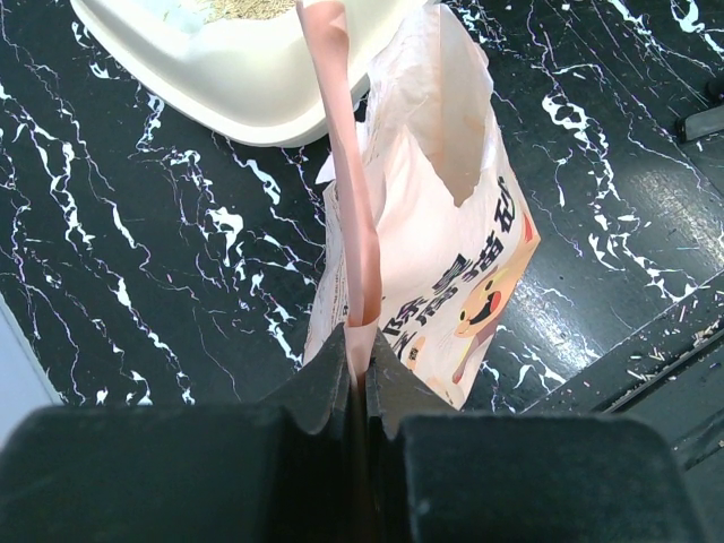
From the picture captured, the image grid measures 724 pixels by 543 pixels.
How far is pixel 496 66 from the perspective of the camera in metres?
0.392

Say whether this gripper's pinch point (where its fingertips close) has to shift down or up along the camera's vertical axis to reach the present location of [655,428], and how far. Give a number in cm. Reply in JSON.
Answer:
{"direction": "down", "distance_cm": 10.2}

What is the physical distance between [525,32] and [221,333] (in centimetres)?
38.8

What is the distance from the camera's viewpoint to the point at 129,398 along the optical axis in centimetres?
41.6

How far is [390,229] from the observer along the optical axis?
0.477 feet

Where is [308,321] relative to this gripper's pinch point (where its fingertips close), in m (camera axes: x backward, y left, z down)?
(-0.248, 0.048, 0.022)

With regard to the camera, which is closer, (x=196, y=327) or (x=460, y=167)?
(x=460, y=167)

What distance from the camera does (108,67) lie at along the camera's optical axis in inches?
17.75

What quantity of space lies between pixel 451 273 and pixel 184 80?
24.6 cm

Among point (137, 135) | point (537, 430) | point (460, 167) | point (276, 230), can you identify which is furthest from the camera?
point (137, 135)

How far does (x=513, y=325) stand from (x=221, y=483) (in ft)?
1.207

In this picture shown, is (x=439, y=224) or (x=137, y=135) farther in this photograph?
(x=137, y=135)

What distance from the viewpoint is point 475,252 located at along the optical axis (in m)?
0.190

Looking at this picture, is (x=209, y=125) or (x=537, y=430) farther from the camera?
(x=209, y=125)

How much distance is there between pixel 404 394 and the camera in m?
0.086

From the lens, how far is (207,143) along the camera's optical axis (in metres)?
0.427

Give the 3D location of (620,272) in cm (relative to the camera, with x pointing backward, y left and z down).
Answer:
(-36.3, -21.3, -0.3)

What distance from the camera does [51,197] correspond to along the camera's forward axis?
0.447 metres

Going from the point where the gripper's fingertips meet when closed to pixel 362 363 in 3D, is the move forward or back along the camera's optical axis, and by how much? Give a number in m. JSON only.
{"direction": "back", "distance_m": 0.044}

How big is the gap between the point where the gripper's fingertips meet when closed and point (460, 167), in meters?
0.092

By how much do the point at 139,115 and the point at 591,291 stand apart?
456 mm

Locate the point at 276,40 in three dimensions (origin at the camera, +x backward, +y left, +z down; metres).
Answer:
(-0.265, 0.053, -0.143)

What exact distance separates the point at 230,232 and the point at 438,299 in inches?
10.64

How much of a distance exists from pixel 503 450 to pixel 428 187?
0.415 feet

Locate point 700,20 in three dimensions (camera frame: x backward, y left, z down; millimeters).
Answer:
(-370, -285, -215)

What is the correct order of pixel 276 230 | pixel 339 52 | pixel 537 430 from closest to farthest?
pixel 537 430
pixel 339 52
pixel 276 230

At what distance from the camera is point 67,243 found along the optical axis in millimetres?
440
